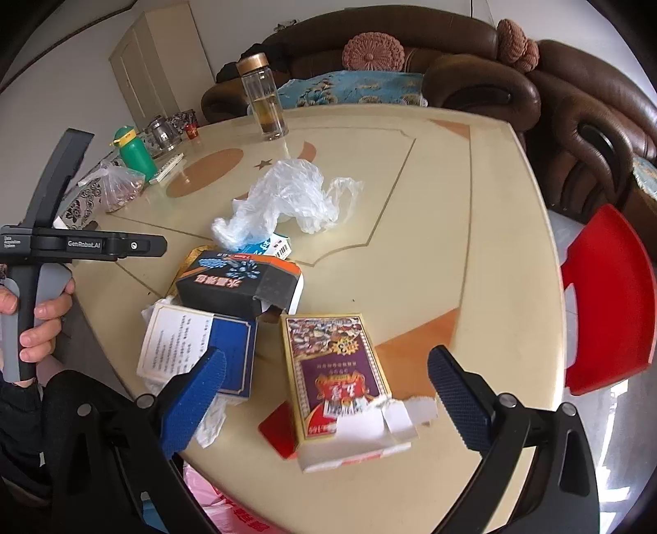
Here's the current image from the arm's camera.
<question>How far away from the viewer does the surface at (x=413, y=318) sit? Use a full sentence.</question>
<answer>Relative to the camera, the surface at (x=413, y=318) sits at a depth of 0.194 meters.</answer>
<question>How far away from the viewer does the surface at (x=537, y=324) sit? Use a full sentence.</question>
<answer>Relative to the camera, the surface at (x=537, y=324) sits at a depth of 0.160 meters.</answer>
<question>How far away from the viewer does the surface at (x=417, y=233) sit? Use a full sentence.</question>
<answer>Relative to the camera, the surface at (x=417, y=233) sits at a depth of 0.248 meters.</answer>
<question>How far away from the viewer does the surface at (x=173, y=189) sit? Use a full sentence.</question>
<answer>Relative to the camera, the surface at (x=173, y=189) sits at a depth of 0.470 meters.</answer>
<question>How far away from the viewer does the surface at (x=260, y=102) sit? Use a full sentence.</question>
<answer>Relative to the camera, the surface at (x=260, y=102) sits at a depth of 0.434 meters.</answer>
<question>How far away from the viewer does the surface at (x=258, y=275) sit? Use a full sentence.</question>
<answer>Relative to the camera, the surface at (x=258, y=275) sits at a depth of 0.187 meters.</answer>
